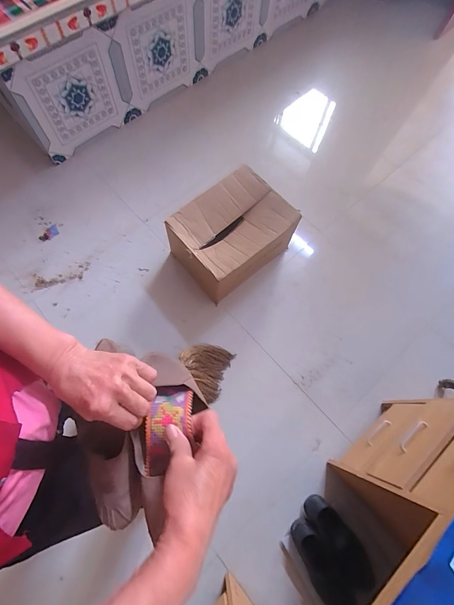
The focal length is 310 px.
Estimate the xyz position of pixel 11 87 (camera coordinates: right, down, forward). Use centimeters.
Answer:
(-78.6, -78.8, 105.2)

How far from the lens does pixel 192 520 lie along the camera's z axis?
27.8 centimetres

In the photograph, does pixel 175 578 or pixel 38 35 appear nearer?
pixel 175 578

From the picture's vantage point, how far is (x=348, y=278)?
142.2 cm

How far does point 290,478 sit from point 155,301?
84.0cm

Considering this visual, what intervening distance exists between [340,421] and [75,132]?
1675 millimetres

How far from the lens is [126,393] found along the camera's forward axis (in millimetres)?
339

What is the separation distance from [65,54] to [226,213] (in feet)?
2.725

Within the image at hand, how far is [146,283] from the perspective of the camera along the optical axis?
4.339 ft

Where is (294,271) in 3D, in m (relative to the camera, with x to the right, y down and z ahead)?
(0.303, -0.141, 1.398)

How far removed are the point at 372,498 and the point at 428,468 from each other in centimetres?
33.1

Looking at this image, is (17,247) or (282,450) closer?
(282,450)

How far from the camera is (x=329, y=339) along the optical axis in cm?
127.5

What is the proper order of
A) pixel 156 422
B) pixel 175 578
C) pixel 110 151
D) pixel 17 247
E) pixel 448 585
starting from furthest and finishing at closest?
pixel 110 151 → pixel 17 247 → pixel 448 585 → pixel 156 422 → pixel 175 578

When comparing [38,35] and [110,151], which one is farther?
[110,151]

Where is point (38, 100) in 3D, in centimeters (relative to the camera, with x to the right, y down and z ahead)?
(-74.7, -80.4, 115.3)

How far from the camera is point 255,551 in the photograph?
1032 mm

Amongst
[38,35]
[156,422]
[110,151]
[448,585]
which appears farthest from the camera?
[110,151]

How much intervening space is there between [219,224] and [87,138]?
868 millimetres

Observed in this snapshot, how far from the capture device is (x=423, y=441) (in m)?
0.801

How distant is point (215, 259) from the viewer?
1.131 meters

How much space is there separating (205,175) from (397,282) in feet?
3.528

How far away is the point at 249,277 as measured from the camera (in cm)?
133.0
